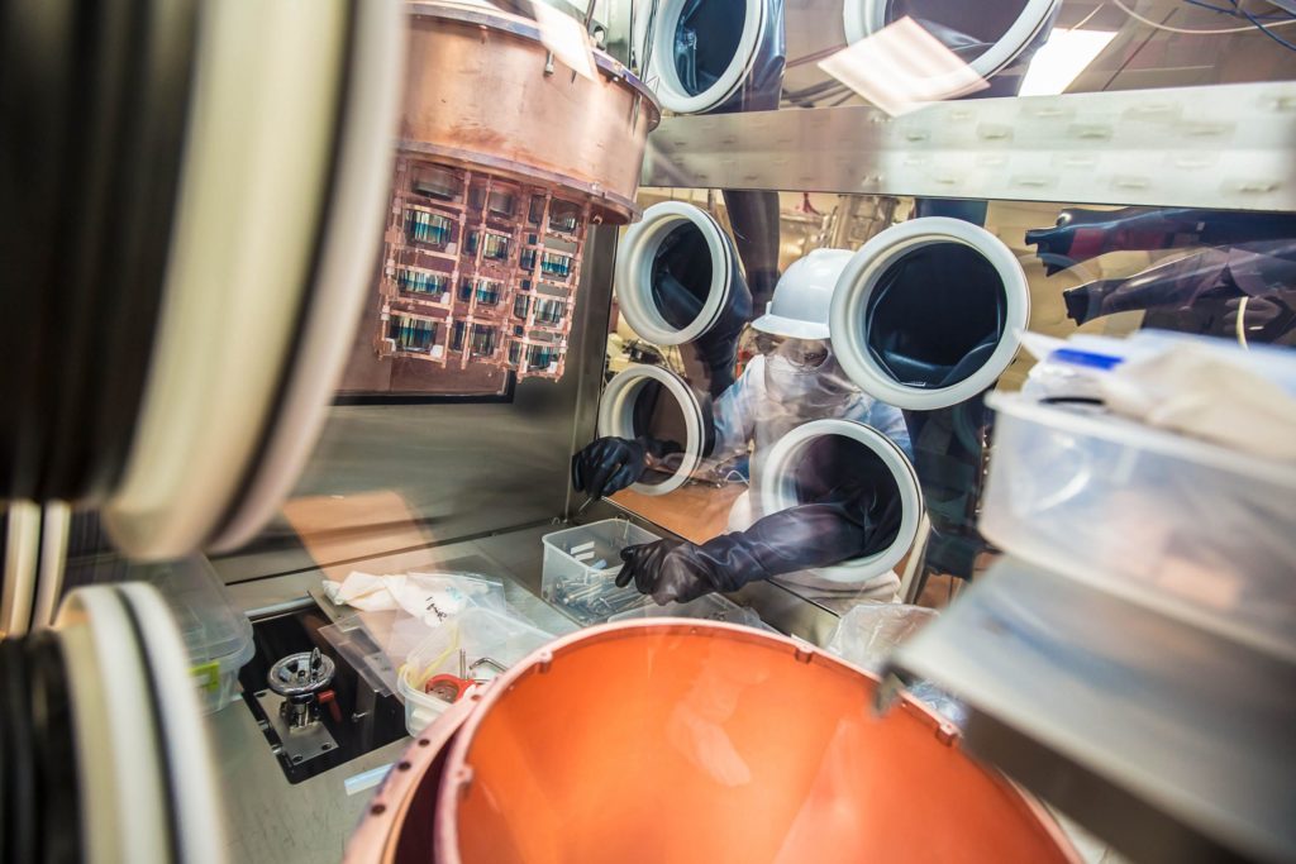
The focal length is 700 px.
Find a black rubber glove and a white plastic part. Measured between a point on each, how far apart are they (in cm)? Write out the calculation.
Black rubber glove: at (762, 548), depth ≈ 99.2 cm
White plastic part: at (875, 271), depth ≈ 92.6 cm
Offset across the image ≈ 40.5 cm
Depth offset = 99.2 - 92.6 = 6.6 cm
Straight-line distance = √(offset across the image² + depth offset²) = √(40.5² + 6.6²) = 41.0 cm
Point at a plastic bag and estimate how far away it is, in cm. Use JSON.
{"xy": [419, 593], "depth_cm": 104.8}
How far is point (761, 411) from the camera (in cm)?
111.6
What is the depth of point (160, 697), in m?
0.430
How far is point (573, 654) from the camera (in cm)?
60.4
